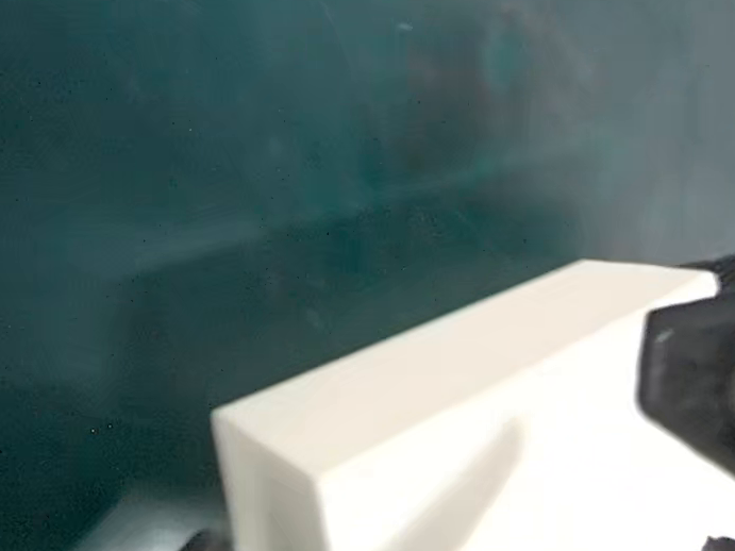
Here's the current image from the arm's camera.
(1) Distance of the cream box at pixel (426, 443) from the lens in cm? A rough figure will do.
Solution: 9
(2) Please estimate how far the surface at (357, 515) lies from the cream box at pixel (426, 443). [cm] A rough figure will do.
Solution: 1
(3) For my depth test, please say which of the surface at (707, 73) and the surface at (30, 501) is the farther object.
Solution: surface at (707, 73)
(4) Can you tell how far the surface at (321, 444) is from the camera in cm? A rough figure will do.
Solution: 10
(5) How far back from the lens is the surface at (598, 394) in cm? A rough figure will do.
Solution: 11
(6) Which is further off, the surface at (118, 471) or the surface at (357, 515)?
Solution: surface at (118, 471)
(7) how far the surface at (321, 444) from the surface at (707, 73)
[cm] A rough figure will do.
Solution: 15
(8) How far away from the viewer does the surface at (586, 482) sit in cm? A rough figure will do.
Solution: 11
